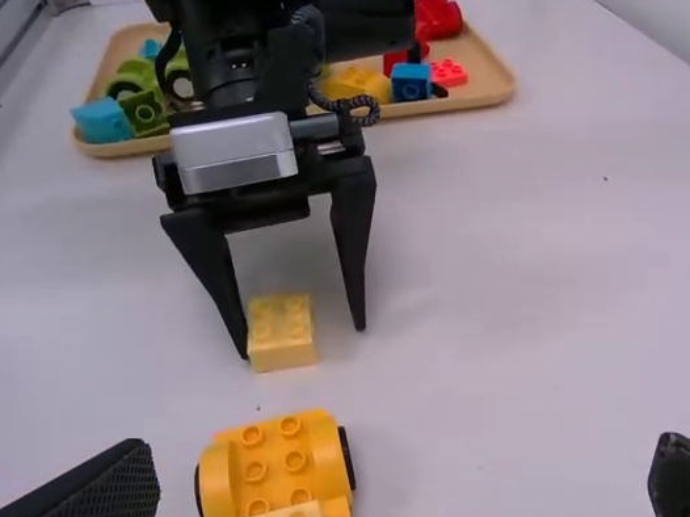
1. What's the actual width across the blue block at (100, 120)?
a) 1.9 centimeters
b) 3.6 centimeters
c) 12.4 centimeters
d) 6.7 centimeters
b
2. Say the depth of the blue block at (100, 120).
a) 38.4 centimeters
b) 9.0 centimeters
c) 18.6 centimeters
a
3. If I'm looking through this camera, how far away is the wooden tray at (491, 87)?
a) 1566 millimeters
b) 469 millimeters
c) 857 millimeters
b
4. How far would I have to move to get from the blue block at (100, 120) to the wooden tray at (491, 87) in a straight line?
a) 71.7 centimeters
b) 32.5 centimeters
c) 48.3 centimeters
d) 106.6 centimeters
b
